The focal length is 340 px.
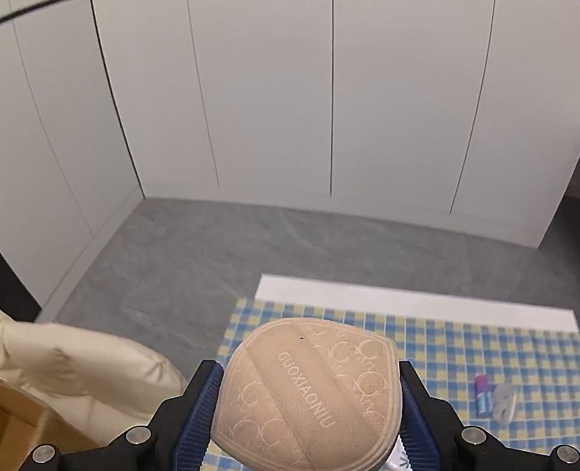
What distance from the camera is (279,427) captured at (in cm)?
8.9

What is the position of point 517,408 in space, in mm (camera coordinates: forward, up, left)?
(332, -214, -297)

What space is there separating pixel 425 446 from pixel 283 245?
1.17 meters

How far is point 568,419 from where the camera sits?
0.986 feet

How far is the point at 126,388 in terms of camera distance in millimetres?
366

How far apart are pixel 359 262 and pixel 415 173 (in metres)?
0.38

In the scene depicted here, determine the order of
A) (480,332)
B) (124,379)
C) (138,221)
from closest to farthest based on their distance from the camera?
(124,379)
(480,332)
(138,221)

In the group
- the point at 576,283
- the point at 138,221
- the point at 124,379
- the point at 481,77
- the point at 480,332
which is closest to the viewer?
the point at 124,379

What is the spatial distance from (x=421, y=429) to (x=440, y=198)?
1.24 metres

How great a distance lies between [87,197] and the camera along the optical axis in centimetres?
118.8

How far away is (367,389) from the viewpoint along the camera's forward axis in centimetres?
9.4

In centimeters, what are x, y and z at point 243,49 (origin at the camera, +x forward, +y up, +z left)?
(100.0, 61.0, 15.5)

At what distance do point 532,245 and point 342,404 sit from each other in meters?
1.47

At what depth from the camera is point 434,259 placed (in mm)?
1154

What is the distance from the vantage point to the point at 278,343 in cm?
11.6

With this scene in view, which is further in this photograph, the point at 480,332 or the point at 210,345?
the point at 210,345

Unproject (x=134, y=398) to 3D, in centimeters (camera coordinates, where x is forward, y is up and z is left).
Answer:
(37.5, -20.2, 20.5)

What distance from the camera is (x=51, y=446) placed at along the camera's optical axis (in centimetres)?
5.8

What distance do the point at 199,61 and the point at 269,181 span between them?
0.54m

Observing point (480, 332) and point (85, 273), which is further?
point (85, 273)

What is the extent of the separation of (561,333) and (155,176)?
152.6 centimetres

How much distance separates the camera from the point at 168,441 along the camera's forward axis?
0.223 ft

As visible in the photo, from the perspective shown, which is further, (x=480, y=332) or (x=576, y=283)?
(x=576, y=283)
